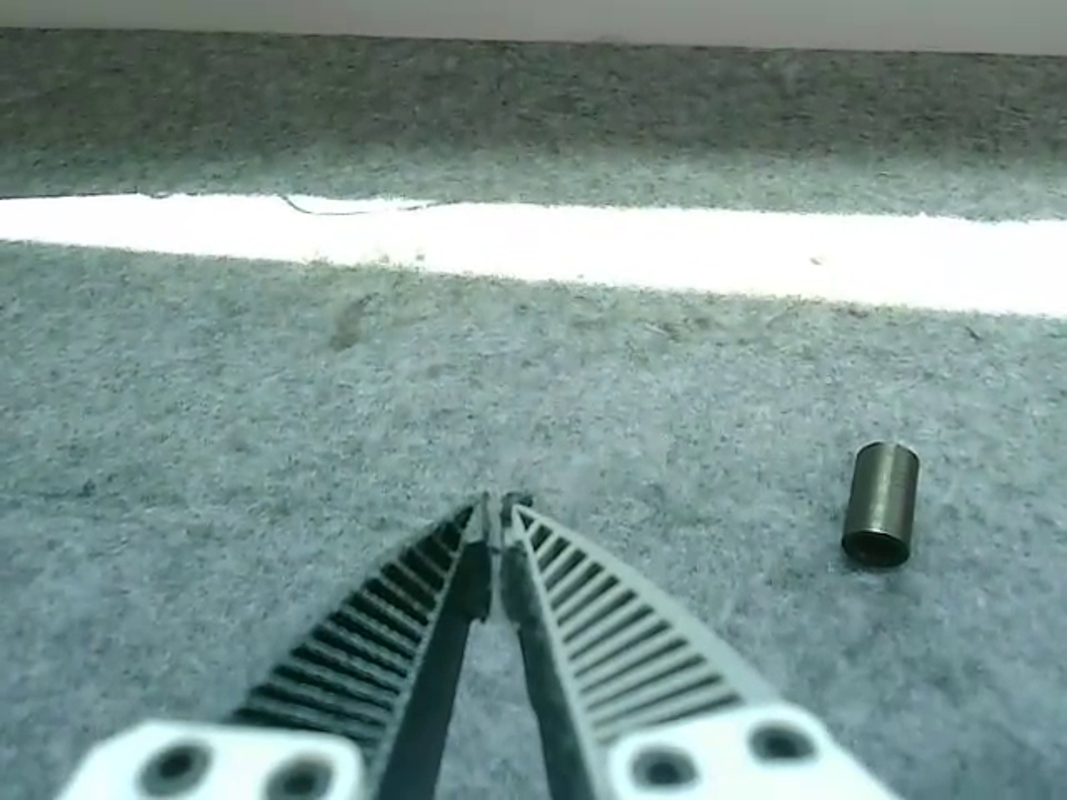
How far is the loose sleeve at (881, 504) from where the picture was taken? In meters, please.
approx. 0.215 m
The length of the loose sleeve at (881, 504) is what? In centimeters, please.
approx. 3.8 cm
